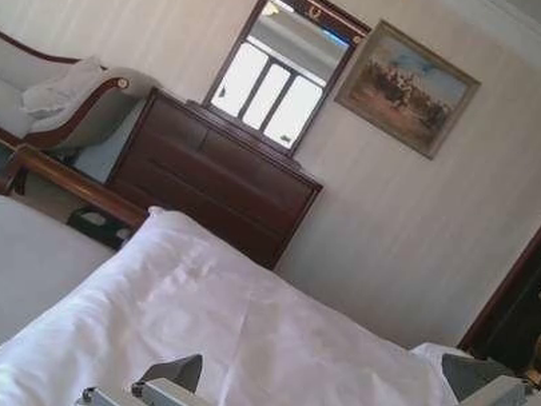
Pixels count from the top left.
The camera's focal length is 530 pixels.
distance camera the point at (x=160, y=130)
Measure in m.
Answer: 3.150
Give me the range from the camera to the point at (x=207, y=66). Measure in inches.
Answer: 139.6
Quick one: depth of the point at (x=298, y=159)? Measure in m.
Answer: 3.616
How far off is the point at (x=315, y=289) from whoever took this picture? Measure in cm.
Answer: 373.6
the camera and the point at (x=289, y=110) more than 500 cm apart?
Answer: no
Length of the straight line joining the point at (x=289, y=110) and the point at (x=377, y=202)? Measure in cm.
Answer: 87.2
